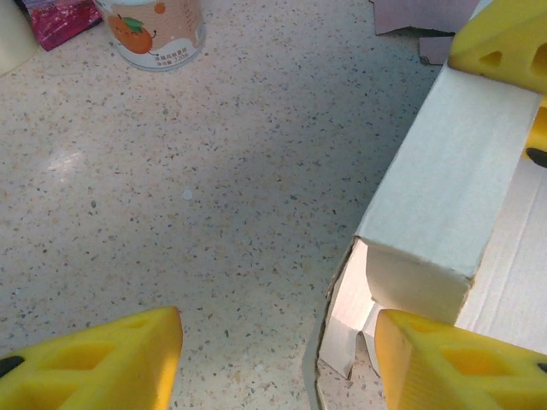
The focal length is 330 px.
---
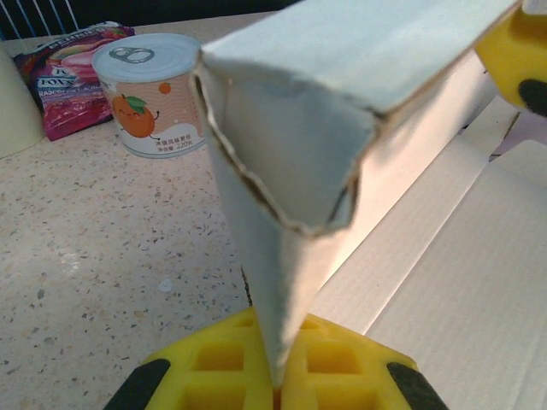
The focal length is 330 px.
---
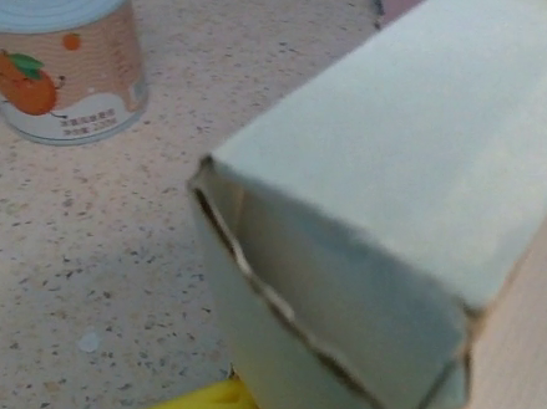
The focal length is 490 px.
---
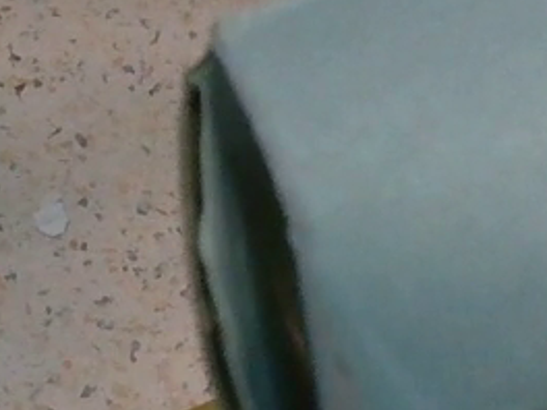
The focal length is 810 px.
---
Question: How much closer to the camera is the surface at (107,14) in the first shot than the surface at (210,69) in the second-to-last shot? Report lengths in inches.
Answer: 2.8 inches

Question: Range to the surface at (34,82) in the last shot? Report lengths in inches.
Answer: 7.8 inches

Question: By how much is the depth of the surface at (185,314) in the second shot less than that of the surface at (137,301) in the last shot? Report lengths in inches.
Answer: 1.5 inches

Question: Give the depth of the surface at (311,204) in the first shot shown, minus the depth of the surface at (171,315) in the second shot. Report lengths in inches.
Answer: 2.6 inches

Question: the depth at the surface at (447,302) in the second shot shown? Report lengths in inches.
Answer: 6.4 inches

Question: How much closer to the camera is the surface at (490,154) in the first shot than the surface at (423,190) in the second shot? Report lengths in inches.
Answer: 4.7 inches

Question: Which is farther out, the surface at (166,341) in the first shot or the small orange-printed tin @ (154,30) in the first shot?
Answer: the small orange-printed tin @ (154,30) in the first shot

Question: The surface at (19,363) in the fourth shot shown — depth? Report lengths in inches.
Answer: 7.6 inches

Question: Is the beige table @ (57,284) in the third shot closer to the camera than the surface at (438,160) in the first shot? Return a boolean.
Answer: false

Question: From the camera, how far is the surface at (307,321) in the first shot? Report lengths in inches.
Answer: 8.0 inches

